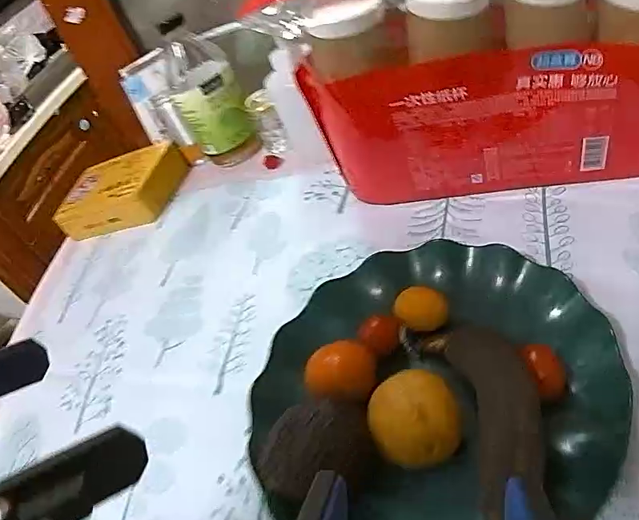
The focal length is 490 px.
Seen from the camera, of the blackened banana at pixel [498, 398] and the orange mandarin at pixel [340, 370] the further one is the orange mandarin.
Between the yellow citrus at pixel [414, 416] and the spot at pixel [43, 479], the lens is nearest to the spot at pixel [43, 479].
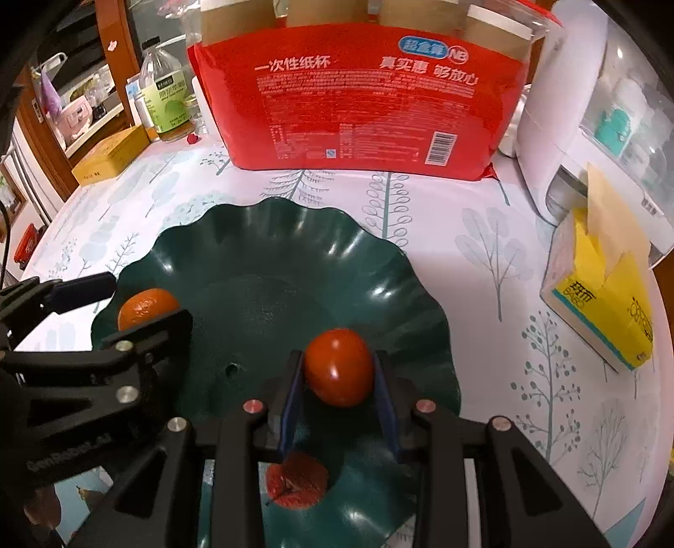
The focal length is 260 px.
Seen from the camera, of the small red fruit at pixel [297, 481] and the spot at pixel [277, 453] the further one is the small red fruit at pixel [297, 481].
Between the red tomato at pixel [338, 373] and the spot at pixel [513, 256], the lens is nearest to the red tomato at pixel [338, 373].
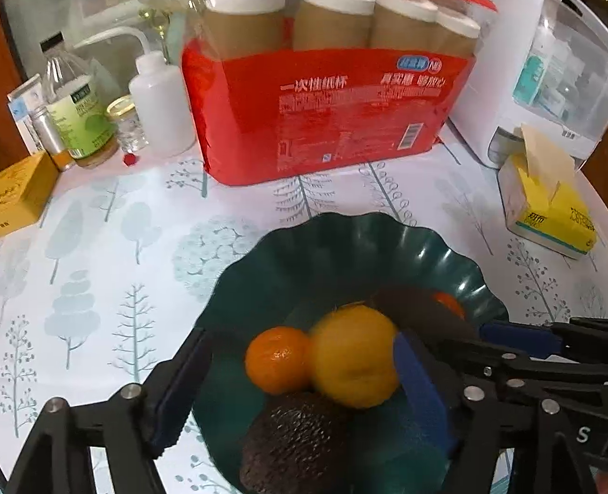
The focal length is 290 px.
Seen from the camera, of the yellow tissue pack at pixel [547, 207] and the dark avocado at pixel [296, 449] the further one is the yellow tissue pack.
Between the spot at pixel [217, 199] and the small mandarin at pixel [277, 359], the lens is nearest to the small mandarin at pixel [277, 359].
